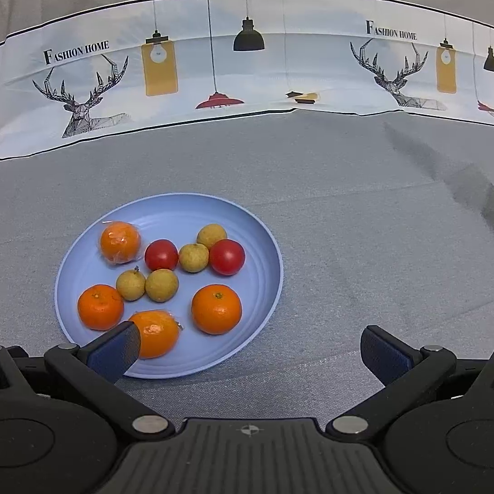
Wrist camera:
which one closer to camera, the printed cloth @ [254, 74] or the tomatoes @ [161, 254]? The tomatoes
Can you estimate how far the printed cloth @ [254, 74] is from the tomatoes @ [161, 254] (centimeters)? About 46.3 cm
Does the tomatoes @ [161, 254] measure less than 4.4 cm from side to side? Yes
